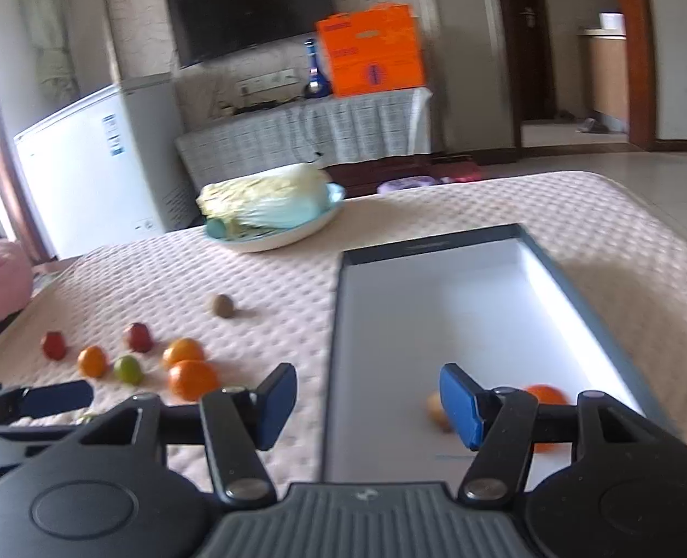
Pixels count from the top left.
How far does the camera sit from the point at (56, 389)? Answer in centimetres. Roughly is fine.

20 cm

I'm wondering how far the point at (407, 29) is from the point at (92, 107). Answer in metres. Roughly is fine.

1.47 m

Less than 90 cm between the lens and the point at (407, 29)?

Nope

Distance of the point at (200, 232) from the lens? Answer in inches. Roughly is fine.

25 in

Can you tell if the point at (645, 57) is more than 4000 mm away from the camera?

Nope

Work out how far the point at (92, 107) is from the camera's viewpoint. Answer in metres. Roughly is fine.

1.52 m

